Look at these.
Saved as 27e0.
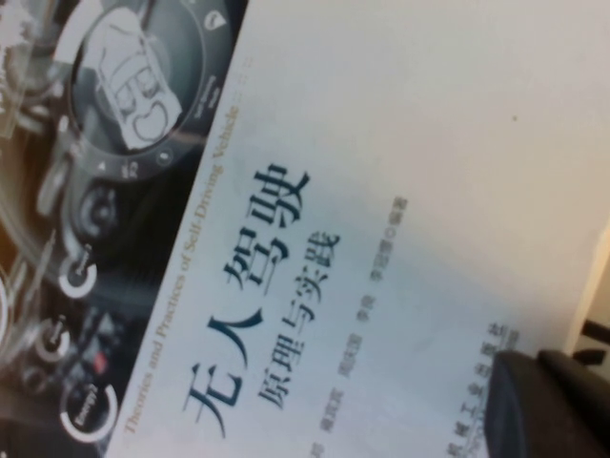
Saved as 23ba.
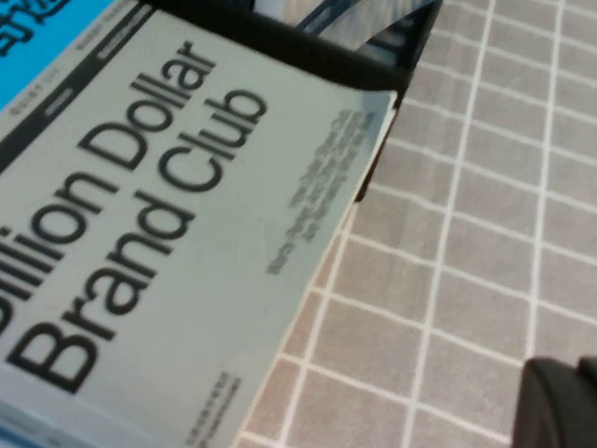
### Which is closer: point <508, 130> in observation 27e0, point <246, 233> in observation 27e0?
Point <508, 130> in observation 27e0, it seems.

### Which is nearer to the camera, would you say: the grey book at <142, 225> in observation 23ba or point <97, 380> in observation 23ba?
Point <97, 380> in observation 23ba is closest.

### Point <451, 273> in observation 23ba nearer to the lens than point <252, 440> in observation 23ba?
Nope.

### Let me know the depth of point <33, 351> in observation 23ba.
About 21.0 cm from the camera.

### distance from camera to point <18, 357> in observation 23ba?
Around 20.9 cm.

